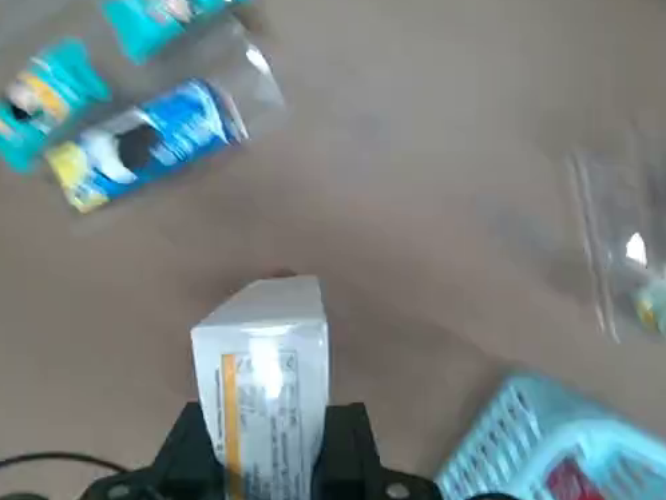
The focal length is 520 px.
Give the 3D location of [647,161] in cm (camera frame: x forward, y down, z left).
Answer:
(59.3, -9.9, -35.2)

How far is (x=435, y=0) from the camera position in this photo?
556 mm

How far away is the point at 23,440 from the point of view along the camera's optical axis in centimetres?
68.2

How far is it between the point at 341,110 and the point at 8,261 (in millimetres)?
448

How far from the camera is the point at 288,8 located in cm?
55.7

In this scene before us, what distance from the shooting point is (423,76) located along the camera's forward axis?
573 mm

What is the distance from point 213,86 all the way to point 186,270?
8.59 inches

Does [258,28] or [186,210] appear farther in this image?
[186,210]

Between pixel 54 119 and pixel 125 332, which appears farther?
pixel 125 332

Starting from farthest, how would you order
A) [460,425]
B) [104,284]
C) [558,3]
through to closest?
[460,425]
[104,284]
[558,3]

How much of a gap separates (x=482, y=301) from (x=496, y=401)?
5.19 inches

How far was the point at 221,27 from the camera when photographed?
0.560m

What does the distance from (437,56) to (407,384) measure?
0.390 metres

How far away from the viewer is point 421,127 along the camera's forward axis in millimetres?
585

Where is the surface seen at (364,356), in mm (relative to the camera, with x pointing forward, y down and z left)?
(648, 133, -39)

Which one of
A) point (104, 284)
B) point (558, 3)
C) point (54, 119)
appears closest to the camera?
point (54, 119)

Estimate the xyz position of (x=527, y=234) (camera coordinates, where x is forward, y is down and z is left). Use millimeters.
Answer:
(613, -18, -226)

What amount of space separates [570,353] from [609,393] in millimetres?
77

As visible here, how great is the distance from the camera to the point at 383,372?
0.653m

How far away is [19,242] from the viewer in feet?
2.022

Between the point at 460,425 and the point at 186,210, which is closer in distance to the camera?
the point at 186,210

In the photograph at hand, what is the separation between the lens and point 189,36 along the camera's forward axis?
565 mm

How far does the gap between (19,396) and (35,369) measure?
0.050m
